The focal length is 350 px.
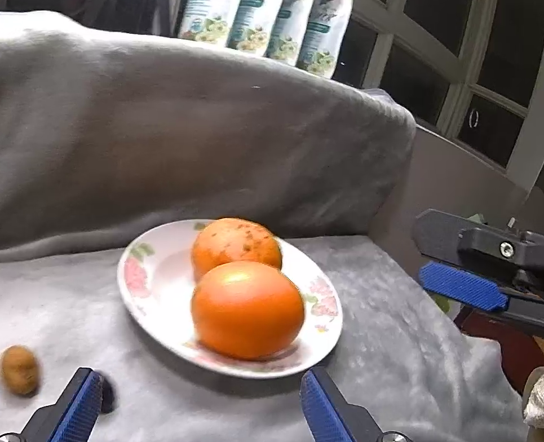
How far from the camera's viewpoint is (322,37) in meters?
0.513

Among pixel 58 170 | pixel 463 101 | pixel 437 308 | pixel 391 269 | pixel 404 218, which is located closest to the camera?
pixel 58 170

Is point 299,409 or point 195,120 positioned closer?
point 299,409

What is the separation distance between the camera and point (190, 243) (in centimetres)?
30.9

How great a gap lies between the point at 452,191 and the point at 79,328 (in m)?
0.662

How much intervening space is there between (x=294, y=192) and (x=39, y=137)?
26.9 cm

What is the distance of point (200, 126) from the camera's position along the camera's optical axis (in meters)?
0.296

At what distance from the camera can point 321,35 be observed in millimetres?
512

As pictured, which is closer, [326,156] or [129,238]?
[129,238]

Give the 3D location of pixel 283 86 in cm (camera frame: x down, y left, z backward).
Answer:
(-13.1, -1.5, -32.1)

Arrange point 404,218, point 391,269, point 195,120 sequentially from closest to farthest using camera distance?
point 195,120 < point 391,269 < point 404,218

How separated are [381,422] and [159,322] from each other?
0.177m

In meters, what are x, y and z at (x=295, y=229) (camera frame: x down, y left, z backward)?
(0.009, -0.029, -0.424)

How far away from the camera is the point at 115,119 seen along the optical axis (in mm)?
246

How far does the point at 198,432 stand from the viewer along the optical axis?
17.1 centimetres

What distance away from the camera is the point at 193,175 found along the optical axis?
32.0 cm

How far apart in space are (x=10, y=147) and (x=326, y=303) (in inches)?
11.31

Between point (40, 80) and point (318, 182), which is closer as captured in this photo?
point (40, 80)

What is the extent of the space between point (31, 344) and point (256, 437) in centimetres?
16.1

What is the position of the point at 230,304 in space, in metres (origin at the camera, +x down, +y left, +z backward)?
(0.049, 0.024, -0.198)

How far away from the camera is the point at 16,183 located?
8.72 inches

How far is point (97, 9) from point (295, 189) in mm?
297

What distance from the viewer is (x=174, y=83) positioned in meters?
0.264
